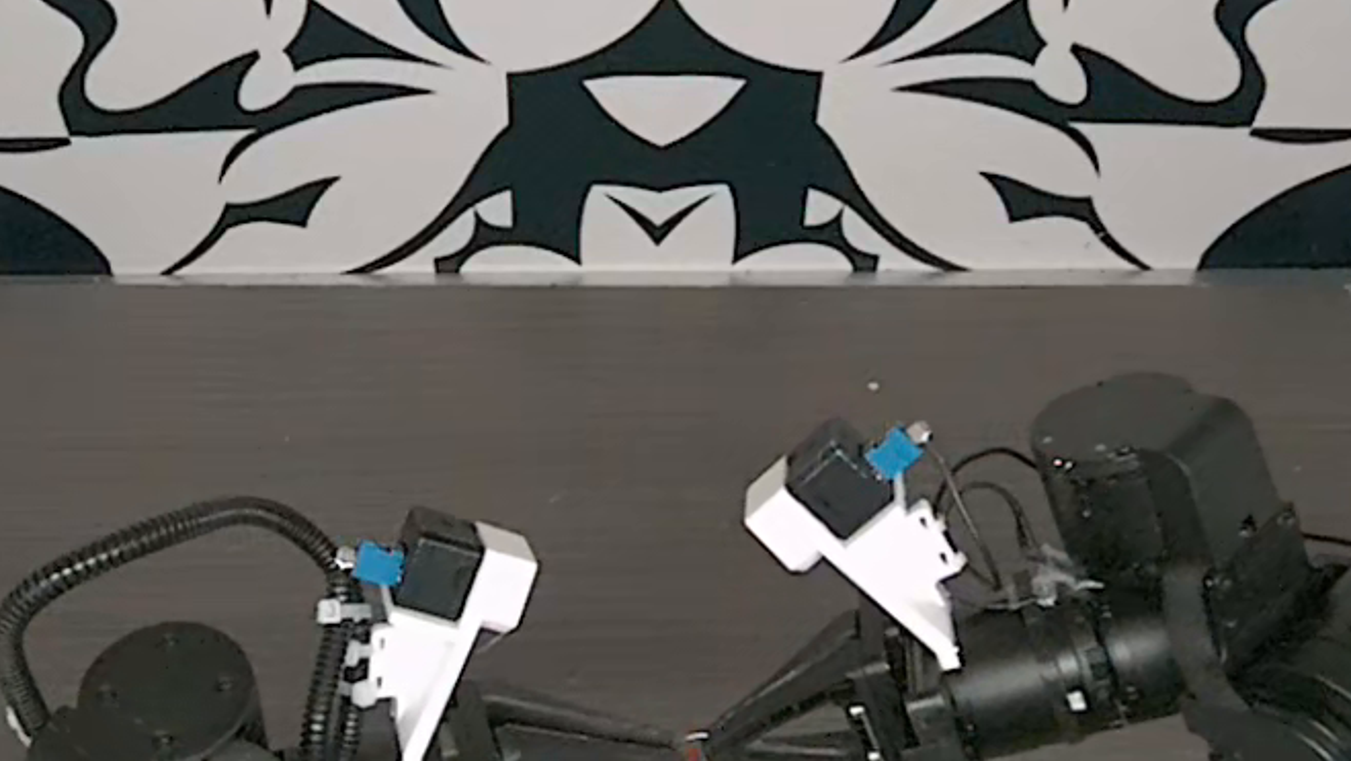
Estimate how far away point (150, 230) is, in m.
1.242
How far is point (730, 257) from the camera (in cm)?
126.6
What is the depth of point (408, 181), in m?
1.200
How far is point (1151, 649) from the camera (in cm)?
53.8
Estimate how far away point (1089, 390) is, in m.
0.534
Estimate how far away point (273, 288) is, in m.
1.236
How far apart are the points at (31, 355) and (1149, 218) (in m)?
0.896
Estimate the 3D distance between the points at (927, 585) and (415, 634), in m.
0.185
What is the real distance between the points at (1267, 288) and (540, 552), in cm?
89.0
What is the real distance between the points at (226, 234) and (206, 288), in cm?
4.8
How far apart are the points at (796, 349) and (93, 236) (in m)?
0.572
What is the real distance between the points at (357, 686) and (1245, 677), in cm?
30.5
